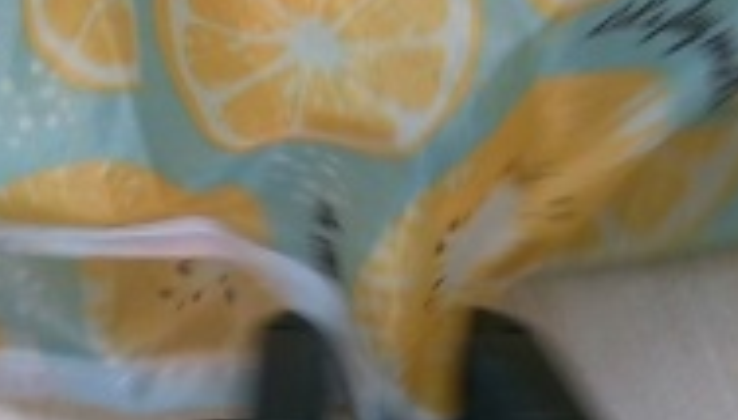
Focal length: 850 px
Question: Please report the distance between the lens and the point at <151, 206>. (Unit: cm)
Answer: about 10.9 centimetres

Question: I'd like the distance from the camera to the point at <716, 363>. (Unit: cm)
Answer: about 11.0 centimetres

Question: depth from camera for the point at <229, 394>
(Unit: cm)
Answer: about 10.6 centimetres

